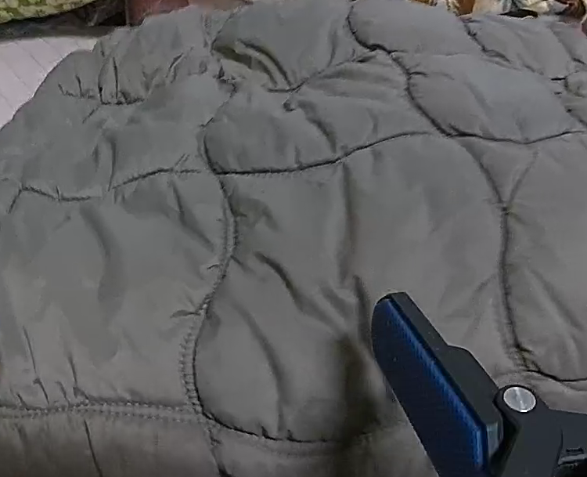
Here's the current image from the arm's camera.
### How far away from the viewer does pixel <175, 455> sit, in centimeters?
It's 12 centimeters away.

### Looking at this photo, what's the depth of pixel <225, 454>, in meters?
It's about 0.12 meters away.

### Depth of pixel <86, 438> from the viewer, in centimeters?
12 centimeters, roughly.

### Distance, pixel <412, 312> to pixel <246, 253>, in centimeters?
My estimate is 7 centimeters.

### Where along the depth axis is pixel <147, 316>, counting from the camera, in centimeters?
Roughly 14 centimeters.

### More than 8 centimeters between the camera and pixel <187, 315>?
yes

